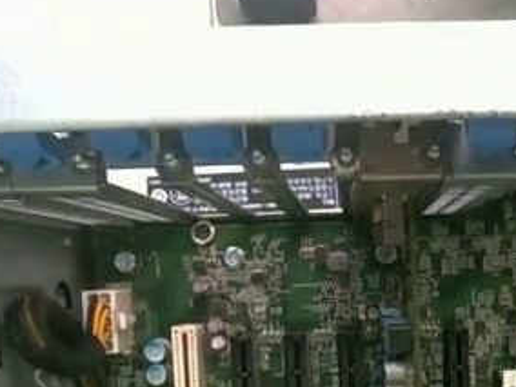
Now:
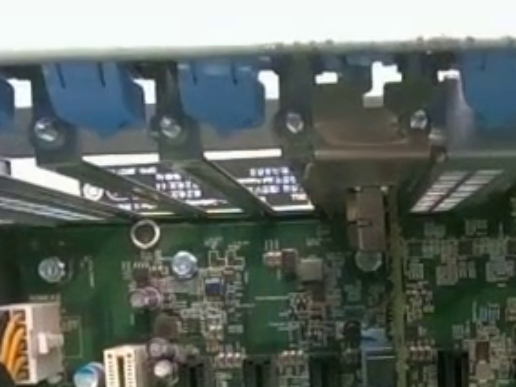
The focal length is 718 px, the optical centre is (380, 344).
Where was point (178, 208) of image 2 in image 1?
[233, 210]
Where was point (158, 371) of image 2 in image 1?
[215, 345]
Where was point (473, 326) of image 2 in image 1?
[472, 308]
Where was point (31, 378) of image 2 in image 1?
[114, 349]
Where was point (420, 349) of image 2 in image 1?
[428, 328]
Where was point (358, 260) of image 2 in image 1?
[377, 254]
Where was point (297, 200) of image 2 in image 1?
[327, 205]
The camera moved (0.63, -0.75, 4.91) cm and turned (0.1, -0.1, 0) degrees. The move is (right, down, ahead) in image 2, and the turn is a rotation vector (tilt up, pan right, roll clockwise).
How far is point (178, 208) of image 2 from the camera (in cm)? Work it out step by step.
Same point in image 1: (233, 210)
Lens distortion: small
With the camera's turn undone = (233, 210) rotated by (-0.1, 0.1, 0) degrees = (234, 211)
Disparity in x = 234 - 178 = 56 px
Pixels from centre = 234 - 380 = -146 px
Depth = (focal length * move right - pixels from centre * move ahead) / disparity = (718 * 0.63 - (-146) * 4.91) / 56 = (452.34 - (-716.86)) / 56 = 1169.2 / 56 = 20.9 cm
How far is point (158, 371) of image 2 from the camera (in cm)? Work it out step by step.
Same point in image 1: (215, 345)
Lens distortion: small
With the camera's turn undone = (215, 345) rotated by (-0.1, 0.1, 0) degrees = (216, 346)
Disparity in x = 216 - 158 = 58 px
Pixels from centre = 216 - 380 = -164 px
Depth = (focal length * move right - pixels from centre * move ahead) / disparity = (718 * 0.63 - (-164) * 4.91) / 58 = (452.34 - (-805.24)) / 58 = 1257.58 / 58 = 21.7 cm
